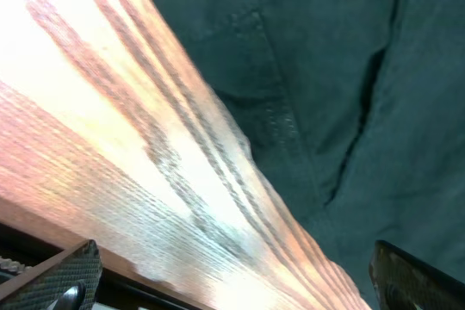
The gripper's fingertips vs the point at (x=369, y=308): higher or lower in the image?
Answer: higher
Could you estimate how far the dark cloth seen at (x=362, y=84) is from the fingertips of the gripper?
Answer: 0.103 meters
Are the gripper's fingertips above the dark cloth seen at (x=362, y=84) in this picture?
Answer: no
